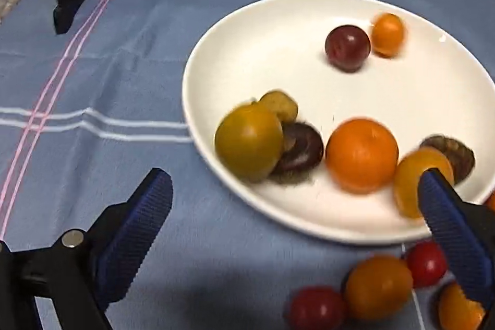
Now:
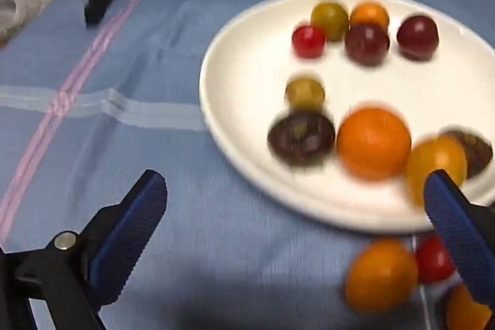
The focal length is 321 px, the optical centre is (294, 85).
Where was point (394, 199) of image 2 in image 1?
[384, 210]
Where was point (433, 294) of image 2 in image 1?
[426, 297]
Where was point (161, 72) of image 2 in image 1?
[138, 81]
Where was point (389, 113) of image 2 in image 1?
[376, 124]
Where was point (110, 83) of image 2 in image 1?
[86, 94]
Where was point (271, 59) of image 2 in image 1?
[253, 65]
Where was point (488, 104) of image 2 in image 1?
[466, 107]
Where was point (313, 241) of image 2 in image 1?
[308, 252]
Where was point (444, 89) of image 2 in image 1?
[423, 92]
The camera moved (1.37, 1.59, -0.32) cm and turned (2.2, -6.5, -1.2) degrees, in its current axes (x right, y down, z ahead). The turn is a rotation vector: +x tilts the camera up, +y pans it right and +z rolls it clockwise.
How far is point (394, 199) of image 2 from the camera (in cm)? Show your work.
Same point in image 1: (384, 210)
Lens distortion: too large to triangulate
Depth by eye: about 18.1 cm
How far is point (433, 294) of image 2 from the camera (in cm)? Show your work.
Same point in image 1: (426, 297)
Lens distortion: too large to triangulate
Depth by eye: about 13.9 cm
